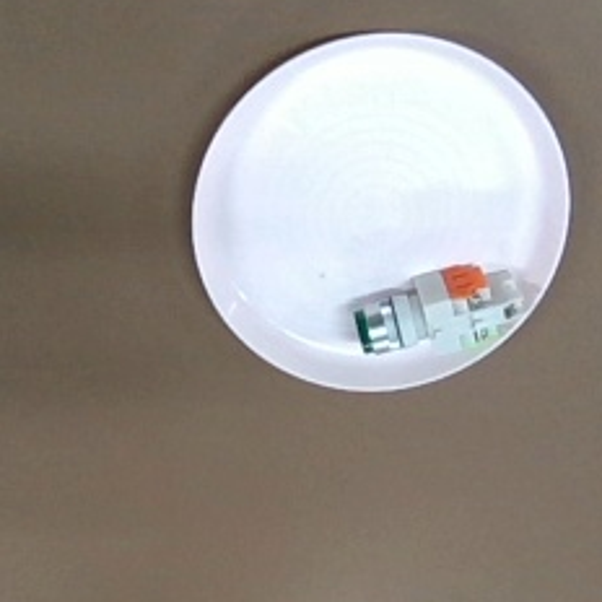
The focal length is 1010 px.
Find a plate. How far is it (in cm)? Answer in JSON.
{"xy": [390, 159], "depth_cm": 49.7}
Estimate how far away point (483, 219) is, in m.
0.511
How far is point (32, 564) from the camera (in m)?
0.623
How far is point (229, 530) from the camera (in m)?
0.611
